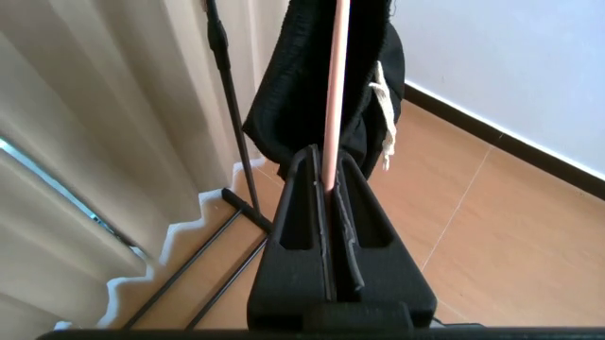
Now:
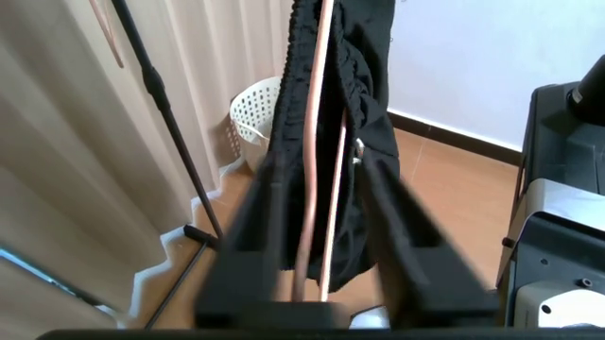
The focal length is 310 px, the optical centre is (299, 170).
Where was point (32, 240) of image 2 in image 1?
[81, 176]
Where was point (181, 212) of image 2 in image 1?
[221, 174]
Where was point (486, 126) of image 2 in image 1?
[572, 145]
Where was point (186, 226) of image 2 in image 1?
[225, 189]
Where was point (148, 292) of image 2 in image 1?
[179, 245]
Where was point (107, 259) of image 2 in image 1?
[146, 206]
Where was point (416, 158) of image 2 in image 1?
[478, 164]
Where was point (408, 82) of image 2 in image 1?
[489, 80]
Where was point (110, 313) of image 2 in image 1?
[141, 256]
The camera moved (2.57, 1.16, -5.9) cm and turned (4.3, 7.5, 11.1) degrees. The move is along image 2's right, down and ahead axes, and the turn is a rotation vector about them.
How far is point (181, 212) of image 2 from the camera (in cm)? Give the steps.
Match in image 1: (221, 174)
Lens distortion: small
Corrected for the turn = (221, 174) rotated by (-4.3, -7.5, -11.1) degrees = (180, 218)
Shift in y = 218 - 212 = 6 px, too small to triangulate
Depth by eye ~ 120.7 cm
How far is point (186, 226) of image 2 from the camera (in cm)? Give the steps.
Match in image 1: (225, 189)
Lens distortion: small
Corrected for the turn = (225, 189) rotated by (-4.3, -7.5, -11.1) degrees = (187, 232)
Shift in y = 232 - 226 = 6 px, too small to triangulate
Depth by eye ~ 126.0 cm
